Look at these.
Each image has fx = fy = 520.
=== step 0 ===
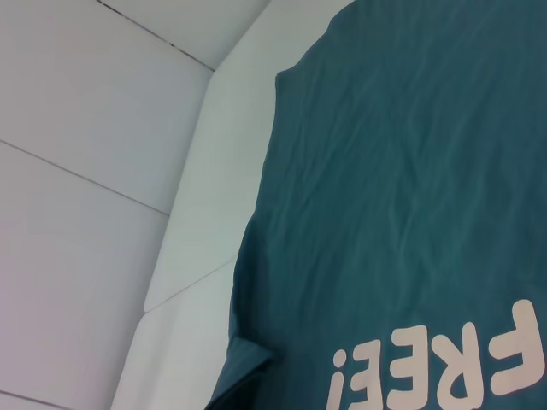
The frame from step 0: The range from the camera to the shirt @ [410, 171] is 17 inches.
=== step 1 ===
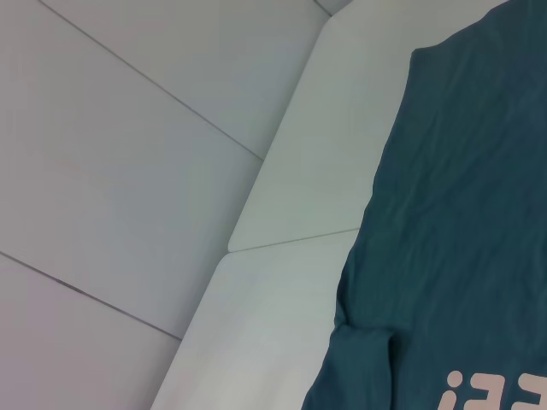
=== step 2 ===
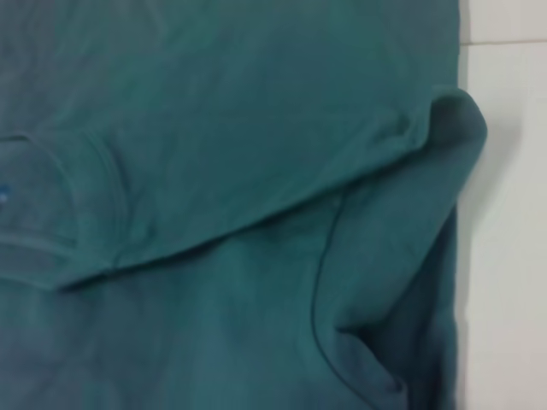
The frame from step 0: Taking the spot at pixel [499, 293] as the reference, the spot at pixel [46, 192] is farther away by 24 inches.
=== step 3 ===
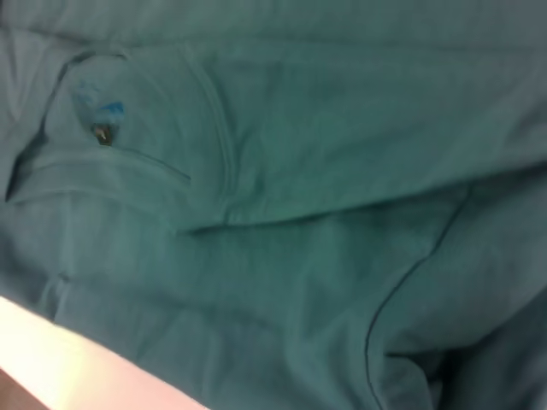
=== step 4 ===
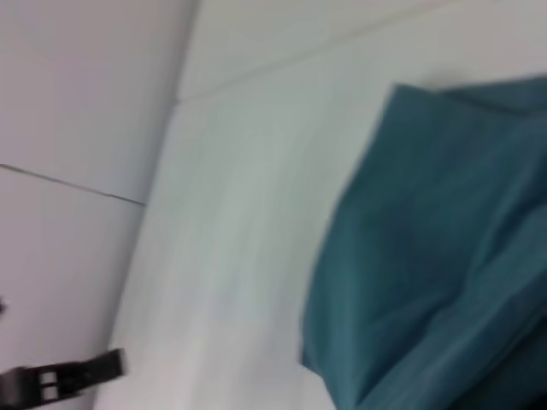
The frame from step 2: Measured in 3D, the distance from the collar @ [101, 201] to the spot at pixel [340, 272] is 6 inches.
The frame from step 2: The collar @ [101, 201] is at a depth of 12 inches.
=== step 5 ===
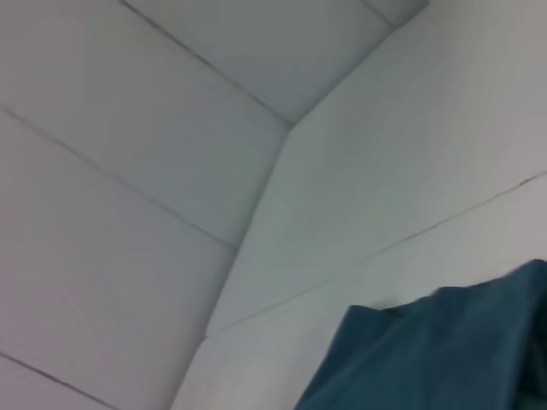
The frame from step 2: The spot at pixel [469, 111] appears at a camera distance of 10 inches.
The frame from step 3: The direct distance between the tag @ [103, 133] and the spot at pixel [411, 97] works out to 8 inches.
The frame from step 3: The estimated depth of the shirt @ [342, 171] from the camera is 10 inches.
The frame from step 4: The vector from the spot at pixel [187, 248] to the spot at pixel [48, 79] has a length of 14 inches.
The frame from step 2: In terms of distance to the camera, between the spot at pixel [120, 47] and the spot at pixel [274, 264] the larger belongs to the spot at pixel [120, 47].
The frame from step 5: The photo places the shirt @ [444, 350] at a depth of 17 inches.
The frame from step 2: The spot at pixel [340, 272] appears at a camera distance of 9 inches.
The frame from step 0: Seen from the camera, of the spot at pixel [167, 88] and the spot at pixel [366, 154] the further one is the spot at pixel [167, 88].
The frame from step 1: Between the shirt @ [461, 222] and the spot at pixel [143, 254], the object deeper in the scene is the spot at pixel [143, 254].
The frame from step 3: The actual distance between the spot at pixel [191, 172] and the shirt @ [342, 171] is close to 3 inches.
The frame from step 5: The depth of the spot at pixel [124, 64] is 44 inches.
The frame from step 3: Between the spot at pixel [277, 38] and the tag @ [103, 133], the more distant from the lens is the tag @ [103, 133].
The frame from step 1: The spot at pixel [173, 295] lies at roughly 37 inches from the camera.
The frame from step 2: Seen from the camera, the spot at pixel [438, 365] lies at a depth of 9 inches.
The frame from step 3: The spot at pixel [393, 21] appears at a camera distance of 10 inches.
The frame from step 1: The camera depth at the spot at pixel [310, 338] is 24 inches.
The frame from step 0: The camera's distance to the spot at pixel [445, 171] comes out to 15 inches.
